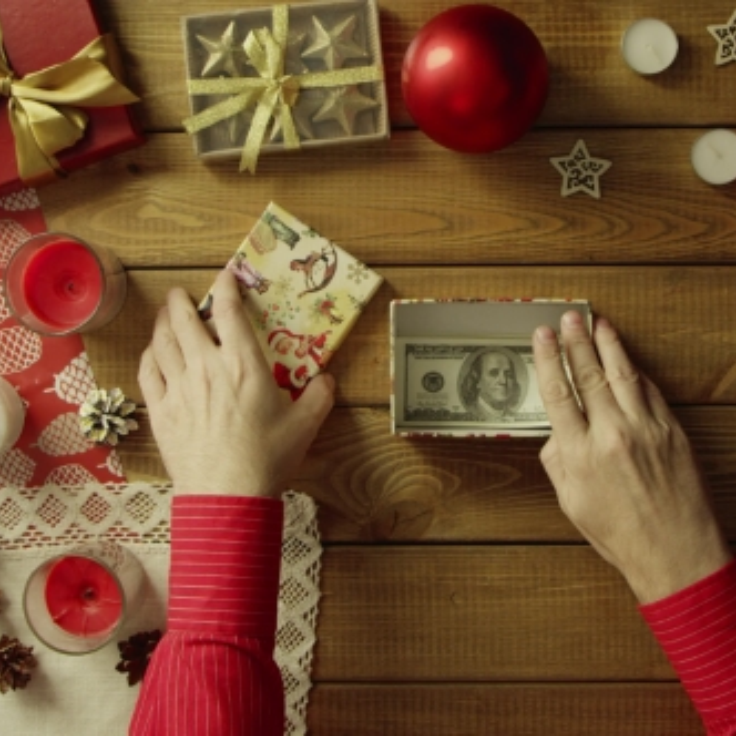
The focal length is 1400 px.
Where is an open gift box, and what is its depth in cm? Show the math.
Position in the image: (462, 360)
Edges: (391, 393), (590, 322)
Apparent span = √((590 - 391)² + (393 - 322)²) = 211 px
Real span ≈ 15.6 cm
Distance = focal length × real span / apparent span = 1400 × 15.6 / 211 = 103.5 cm
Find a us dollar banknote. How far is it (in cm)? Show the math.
Position in the image: (466, 384)
Edges: (395, 375), (537, 391)
Apparent span = √((537 - 395)² + (391 - 375)²) = 143 px
Real span ≈ 10.5 cm
Distance = focal length × real span / apparent span = 1400 × 10.5 / 143 = 102.8 cm
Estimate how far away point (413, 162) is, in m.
1.048
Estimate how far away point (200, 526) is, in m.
0.975
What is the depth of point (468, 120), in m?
0.945
